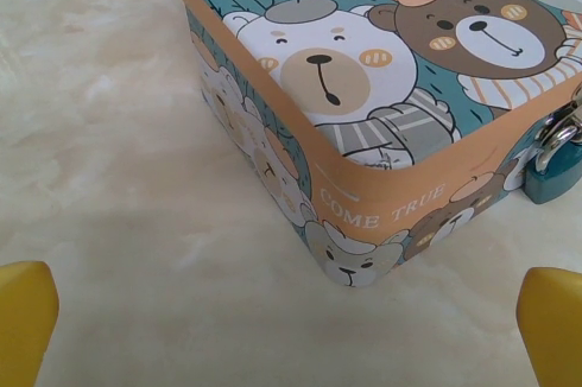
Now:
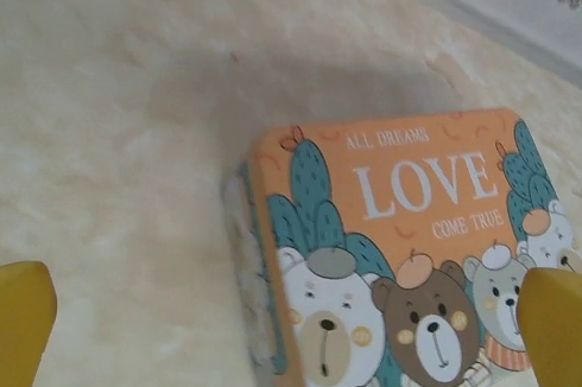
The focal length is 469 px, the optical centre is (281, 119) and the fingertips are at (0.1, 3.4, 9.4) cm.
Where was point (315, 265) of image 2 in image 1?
[279, 16]
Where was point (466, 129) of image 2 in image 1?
out of view
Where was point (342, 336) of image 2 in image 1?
[346, 64]
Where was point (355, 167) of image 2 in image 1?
out of view
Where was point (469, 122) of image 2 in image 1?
out of view
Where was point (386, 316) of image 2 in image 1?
[402, 33]
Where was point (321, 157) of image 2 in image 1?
out of view
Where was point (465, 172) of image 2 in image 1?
out of view
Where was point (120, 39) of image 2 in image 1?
[58, 20]
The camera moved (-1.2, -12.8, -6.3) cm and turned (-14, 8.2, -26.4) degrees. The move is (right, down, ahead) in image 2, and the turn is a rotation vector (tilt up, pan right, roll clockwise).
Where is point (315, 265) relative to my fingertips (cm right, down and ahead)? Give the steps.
In image 1: (279, 16)
Lens distortion: small
Without the rotation = (279, 16) rotated by (14, -8.2, 26.4) degrees = (289, -115)
Shift in y = -115 - 265 = -380 px
Pixels from centre = -115 - 119 = -234 px
Depth = (focal length * move down - pixels from centre * move ahead) / shift = (469 * (-12.8) - (-234) * (-6.3)) / (-380) = (-6003.2 - 1474.2) / (-380) = -7477.4 / (-380) = 19.7 cm
Right of the camera = (x - centre x) * depth / focal length = (315 - 281) * 19.7 / 469 = 1.4 cm
Down from the camera = (y - centre y) * depth / focal length = (265 - 119) * 19.7 / 469 = 6.1 cm
Offset = (right, down, depth) - fingertips = (1.4, 6.1, 19.7) - (0.1, 3.4, 9.4) = (1.3, 2.7, 10.3) cm
Between the fingers? no
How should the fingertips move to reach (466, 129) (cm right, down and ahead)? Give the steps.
In image 1: out of view, so can't triangulate
Depth by eye ≈ 25.7 cm
Right of the camera = (x - centre x) * depth / focal length = (466 - 281) * 25.7 / 469 = 10.1 cm
Down from the camera = (y - centre y) * depth / focal length = (129 - 119) * 25.7 / 469 = 0.5 cm
Offset = (right, down, depth) - fingertips = (10.1, 0.5, 25.7) - (0.1, 3.4, 9.4) = (10.0, -2.9, 16.3) cm
Between the fingers? no
